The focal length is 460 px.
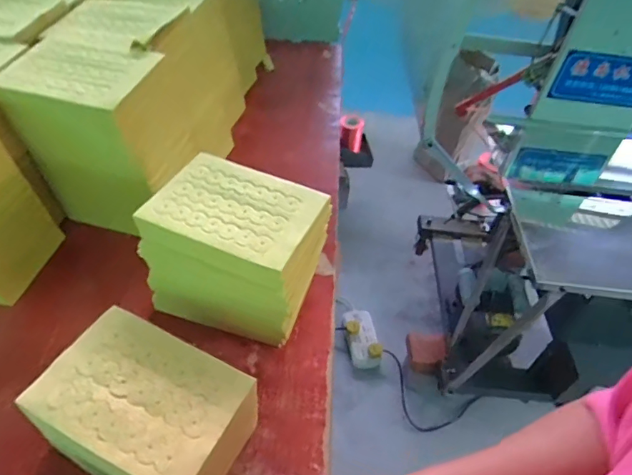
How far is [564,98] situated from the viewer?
1.14 m

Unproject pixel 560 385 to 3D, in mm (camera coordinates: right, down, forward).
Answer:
(628, 381, 1178)

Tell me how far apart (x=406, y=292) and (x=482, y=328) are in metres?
0.48

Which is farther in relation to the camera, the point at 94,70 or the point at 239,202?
the point at 94,70

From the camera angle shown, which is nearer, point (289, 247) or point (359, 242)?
point (289, 247)

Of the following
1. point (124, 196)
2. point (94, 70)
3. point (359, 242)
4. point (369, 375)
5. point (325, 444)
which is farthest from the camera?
point (359, 242)

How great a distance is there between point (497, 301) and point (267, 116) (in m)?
0.81

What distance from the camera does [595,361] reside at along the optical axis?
1.14 meters

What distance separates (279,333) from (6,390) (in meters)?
0.28

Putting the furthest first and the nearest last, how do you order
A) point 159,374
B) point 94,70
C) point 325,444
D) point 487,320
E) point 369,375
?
1. point 369,375
2. point 487,320
3. point 94,70
4. point 325,444
5. point 159,374

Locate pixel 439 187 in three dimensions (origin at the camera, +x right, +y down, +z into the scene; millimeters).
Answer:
(564, -227, 2094)

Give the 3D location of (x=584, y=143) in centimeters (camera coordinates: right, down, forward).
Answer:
(73.0, -25.6, 124.6)

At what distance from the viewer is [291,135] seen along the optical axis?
0.83 m

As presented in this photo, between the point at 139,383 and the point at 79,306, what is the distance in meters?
0.21

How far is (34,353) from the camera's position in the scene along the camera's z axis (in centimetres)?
50.1

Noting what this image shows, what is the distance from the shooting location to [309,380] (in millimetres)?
506

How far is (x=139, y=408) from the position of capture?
1.224ft

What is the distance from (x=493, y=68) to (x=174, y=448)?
82.51 inches

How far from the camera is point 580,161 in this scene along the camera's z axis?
1.29 meters

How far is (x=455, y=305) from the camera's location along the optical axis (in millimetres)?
1397

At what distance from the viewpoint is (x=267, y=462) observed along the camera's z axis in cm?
44.4

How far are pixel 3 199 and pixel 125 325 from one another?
9.49 inches

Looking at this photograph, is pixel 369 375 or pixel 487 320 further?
pixel 369 375
